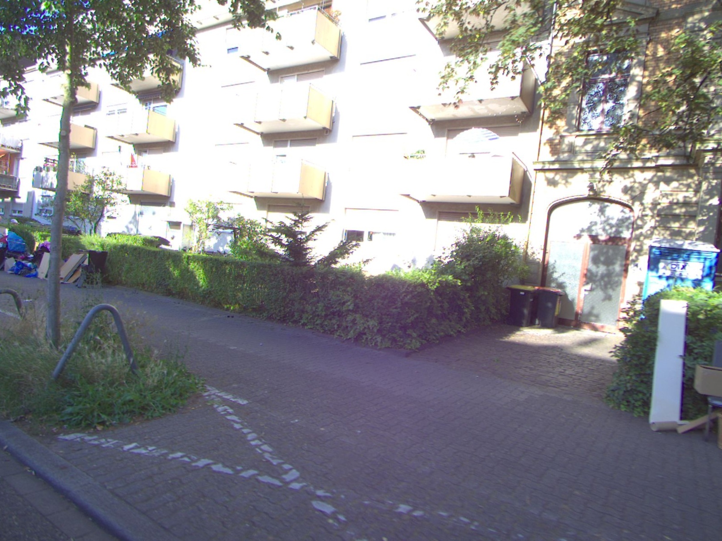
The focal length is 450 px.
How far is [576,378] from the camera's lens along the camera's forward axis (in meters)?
6.66

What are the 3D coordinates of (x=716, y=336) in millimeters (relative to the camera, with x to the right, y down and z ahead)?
(4159, 742, 4996)

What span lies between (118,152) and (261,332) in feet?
72.4

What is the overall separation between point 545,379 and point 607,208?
8.07 meters

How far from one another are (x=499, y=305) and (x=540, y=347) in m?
2.89

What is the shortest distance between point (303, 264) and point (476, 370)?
4416 millimetres

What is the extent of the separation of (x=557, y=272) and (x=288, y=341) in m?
9.11

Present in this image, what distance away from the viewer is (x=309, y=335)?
27.0 ft

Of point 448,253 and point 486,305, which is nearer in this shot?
point 486,305

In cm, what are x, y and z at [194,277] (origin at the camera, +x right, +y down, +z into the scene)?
(-379, 16, 1036)

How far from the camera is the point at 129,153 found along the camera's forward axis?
86.1ft

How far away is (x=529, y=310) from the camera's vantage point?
12.0 metres

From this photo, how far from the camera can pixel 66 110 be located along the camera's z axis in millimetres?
5038

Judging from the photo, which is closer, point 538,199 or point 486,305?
point 486,305

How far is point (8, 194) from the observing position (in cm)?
3561

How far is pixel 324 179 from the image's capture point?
58.2ft

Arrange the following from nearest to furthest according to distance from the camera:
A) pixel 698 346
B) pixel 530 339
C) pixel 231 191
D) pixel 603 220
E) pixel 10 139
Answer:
pixel 698 346 < pixel 530 339 < pixel 603 220 < pixel 231 191 < pixel 10 139

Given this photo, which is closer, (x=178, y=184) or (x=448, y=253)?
(x=448, y=253)

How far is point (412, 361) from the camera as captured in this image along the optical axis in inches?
274

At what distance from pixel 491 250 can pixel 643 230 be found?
14.8 feet

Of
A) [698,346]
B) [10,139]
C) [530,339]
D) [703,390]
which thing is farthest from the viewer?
[10,139]

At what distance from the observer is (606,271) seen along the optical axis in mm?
12335

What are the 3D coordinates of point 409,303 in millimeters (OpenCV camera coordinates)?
(817, 527, 7429)
